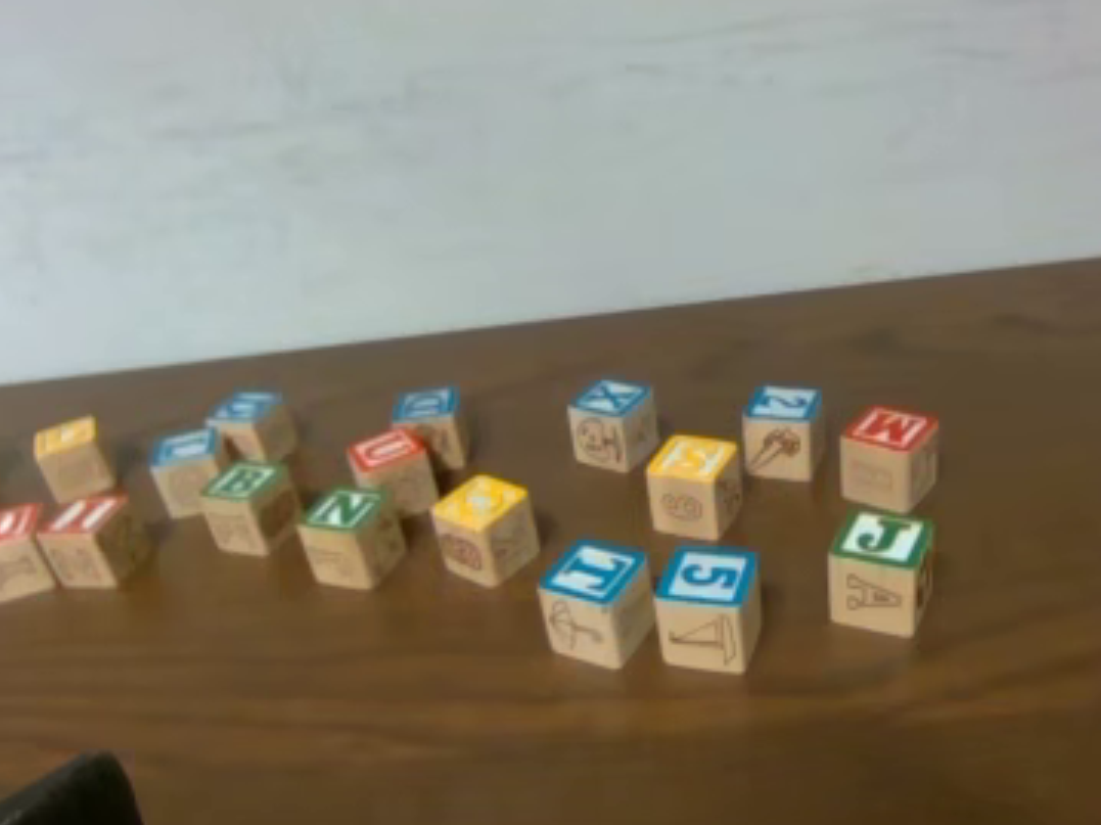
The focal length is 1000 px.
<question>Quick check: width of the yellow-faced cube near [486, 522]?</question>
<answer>3.7 centimetres</answer>
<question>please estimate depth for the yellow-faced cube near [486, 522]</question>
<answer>38.6 centimetres</answer>
